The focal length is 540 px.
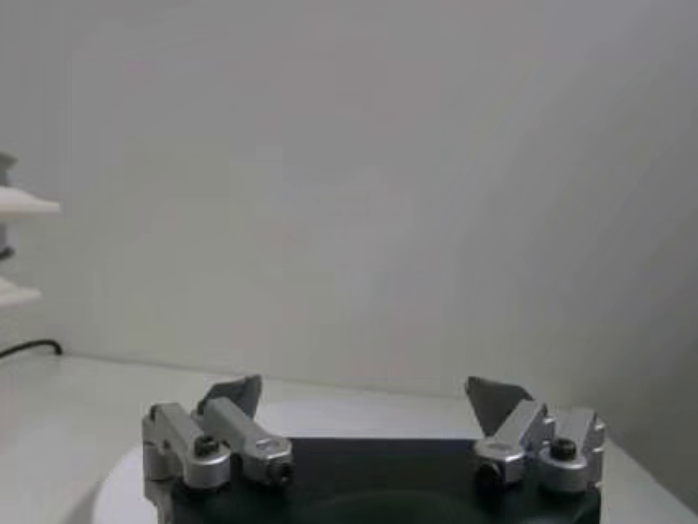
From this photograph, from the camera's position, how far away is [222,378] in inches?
24.96

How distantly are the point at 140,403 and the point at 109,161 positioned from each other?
0.930 ft

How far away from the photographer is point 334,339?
0.646 m

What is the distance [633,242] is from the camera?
0.634m

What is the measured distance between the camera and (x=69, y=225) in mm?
631

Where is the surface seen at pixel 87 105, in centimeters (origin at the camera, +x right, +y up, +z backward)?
(-30.4, 18.1, -61.7)

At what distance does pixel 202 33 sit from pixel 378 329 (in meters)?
0.396

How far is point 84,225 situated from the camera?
24.82 inches

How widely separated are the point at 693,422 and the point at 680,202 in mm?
273

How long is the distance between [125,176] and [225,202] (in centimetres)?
12.2

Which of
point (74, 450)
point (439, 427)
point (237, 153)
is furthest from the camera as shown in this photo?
point (237, 153)

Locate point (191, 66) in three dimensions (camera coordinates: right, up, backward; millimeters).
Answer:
(-180, 223, -608)

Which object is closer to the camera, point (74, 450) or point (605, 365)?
point (74, 450)

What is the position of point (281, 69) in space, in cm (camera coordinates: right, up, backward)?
(-7.7, 21.7, -60.7)

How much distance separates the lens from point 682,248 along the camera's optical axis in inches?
25.02

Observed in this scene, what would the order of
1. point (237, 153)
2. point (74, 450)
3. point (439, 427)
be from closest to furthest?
point (74, 450) < point (439, 427) < point (237, 153)

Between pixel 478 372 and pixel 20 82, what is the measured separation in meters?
0.640

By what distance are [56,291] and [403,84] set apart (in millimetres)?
477

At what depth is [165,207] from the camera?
0.627 meters

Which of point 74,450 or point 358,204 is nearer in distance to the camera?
point 74,450

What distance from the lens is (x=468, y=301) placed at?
641 mm

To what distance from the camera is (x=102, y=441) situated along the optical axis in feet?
1.448
